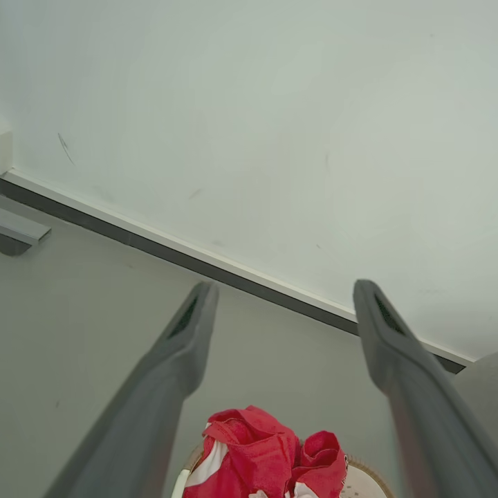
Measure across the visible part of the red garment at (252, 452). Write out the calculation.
Actual size ≈ 17.0 cm
Opposite edges: (203, 452), (342, 452)
Apparent size = 342 - 203 = 139 px
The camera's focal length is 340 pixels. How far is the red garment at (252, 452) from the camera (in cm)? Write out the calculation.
Depth = focal length · actual size / apparent size = 340 · 17.0 / 139 = 41.6 cm
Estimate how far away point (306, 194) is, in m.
0.680
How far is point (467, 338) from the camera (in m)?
0.876
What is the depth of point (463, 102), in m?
0.555
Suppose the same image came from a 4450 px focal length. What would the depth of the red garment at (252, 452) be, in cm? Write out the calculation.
Depth = focal length · actual size / apparent size = 4450 · 17.0 / 139 = 544.2 cm
